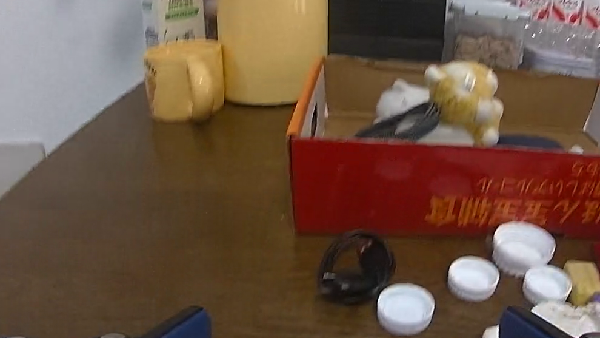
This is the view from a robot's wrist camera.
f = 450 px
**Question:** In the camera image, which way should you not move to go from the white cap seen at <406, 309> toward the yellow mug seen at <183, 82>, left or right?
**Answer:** right

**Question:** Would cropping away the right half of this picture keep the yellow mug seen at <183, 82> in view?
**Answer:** yes

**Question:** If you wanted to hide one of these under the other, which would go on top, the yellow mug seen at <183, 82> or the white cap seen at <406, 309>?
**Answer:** the yellow mug

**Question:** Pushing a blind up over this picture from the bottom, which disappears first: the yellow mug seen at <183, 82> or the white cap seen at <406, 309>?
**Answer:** the white cap

